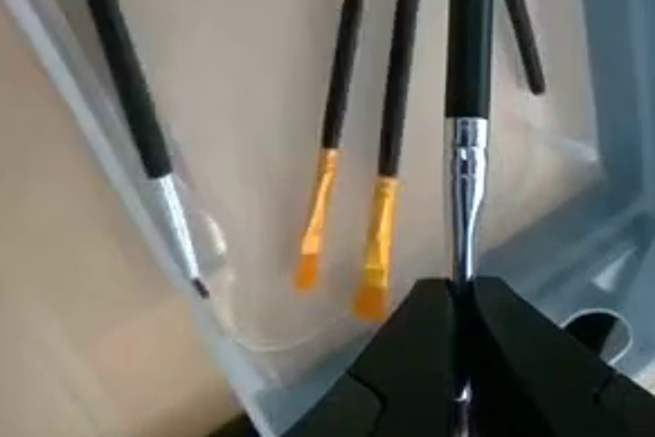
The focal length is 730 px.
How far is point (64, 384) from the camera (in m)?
0.186
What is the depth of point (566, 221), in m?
0.261
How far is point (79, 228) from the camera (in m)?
0.176
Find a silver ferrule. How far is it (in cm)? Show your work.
Location: (464, 129)
Edge pixels: (467, 118), (467, 280)
Span in the image = 280 - 118 = 162 px
Physical span ≈ 2.3 cm
Depth = focal length × physical span / span in the image = 730 × 2.3 / 162 = 10.4 cm
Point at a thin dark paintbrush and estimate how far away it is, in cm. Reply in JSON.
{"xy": [120, 52], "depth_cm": 16.1}
